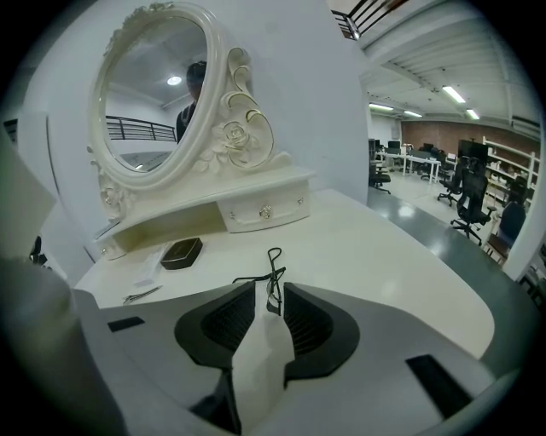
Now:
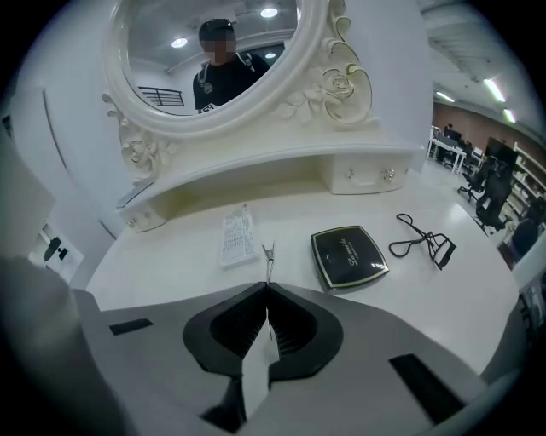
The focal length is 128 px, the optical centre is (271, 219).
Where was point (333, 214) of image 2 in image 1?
[216, 251]
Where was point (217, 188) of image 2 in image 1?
[165, 228]
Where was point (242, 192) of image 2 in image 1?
[178, 232]
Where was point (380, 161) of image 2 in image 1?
[257, 199]
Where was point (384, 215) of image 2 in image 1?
[257, 251]
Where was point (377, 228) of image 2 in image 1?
[239, 264]
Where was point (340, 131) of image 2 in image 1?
[249, 174]
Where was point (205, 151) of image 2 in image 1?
[153, 199]
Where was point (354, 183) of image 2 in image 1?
[242, 222]
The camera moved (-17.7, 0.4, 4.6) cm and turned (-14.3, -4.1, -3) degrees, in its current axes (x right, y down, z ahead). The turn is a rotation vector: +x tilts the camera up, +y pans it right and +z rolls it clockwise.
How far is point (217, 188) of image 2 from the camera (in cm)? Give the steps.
In image 1: (165, 228)
Lens distortion: too large to triangulate
Depth by eye ≈ 32.7 cm
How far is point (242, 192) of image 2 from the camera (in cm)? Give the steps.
In image 1: (178, 232)
Lens distortion: too large to triangulate
Depth by eye ≈ 29.4 cm
